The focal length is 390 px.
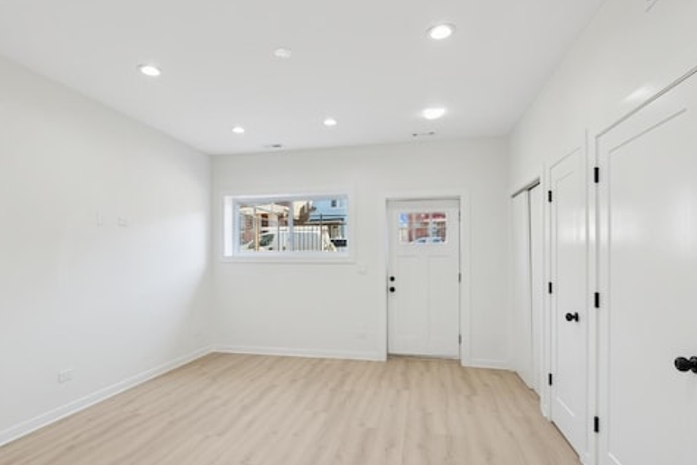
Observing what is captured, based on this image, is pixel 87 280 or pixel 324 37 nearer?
pixel 324 37

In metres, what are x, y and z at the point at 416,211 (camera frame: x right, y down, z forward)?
(0.86, -0.25, 5.06)

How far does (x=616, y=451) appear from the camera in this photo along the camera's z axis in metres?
2.03

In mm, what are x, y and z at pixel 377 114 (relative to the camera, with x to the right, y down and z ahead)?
(266, -1151, 3928)

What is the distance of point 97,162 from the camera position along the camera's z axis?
11.3 feet

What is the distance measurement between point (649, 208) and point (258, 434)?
2717 millimetres

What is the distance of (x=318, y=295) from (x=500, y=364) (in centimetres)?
236

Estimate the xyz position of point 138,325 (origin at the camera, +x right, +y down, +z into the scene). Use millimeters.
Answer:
(-2199, 985, 3838)

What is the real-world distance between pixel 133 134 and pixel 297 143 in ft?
6.05

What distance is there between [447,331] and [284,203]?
277 centimetres

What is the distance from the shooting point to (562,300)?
9.17 feet

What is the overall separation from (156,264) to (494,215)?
12.9 feet

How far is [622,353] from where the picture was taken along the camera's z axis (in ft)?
6.52

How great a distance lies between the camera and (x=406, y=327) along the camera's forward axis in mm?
4967

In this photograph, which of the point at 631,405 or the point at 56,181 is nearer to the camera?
the point at 631,405

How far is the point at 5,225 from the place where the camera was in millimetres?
2592

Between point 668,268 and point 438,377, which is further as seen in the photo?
point 438,377

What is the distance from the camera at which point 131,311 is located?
12.3 feet

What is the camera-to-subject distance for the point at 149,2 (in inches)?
85.5

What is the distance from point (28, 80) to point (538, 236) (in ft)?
14.0

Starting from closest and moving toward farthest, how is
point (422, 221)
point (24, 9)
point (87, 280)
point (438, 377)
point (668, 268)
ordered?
point (668, 268), point (24, 9), point (87, 280), point (438, 377), point (422, 221)

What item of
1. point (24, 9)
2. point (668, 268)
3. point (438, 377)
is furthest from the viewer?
point (438, 377)

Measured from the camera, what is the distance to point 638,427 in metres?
1.83
